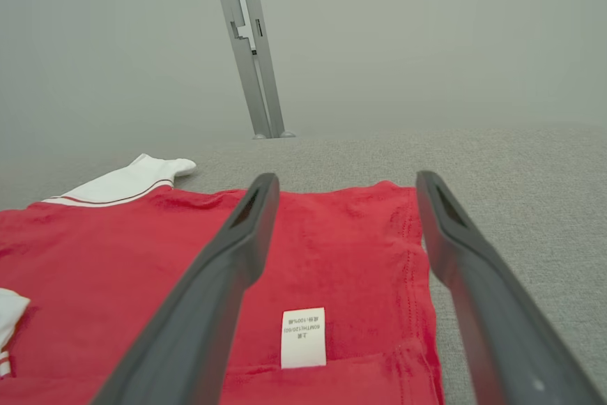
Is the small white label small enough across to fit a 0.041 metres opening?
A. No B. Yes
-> B
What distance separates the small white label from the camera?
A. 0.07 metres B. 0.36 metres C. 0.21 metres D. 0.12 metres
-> C
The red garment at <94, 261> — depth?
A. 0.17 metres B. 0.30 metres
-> B
